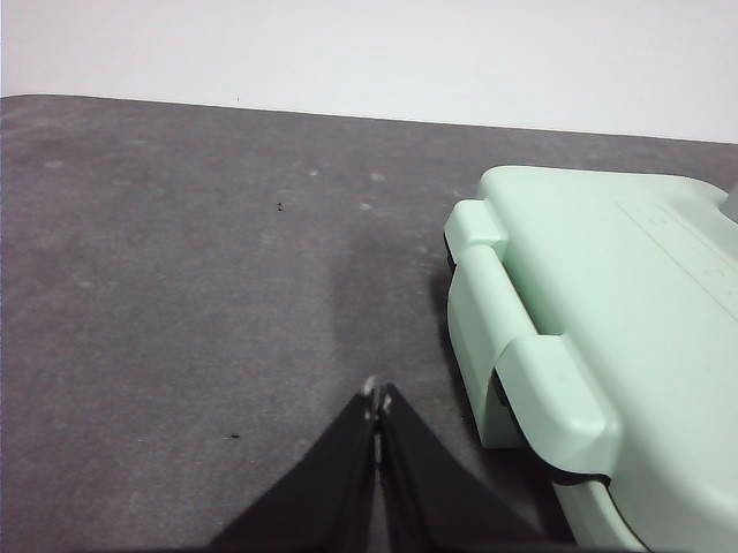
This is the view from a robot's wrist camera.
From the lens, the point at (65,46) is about 605 mm away.
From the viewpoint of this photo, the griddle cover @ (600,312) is 209 mm away.
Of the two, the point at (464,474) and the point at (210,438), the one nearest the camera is the point at (464,474).
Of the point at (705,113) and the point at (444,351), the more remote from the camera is the point at (705,113).
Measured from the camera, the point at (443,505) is 74 mm away.
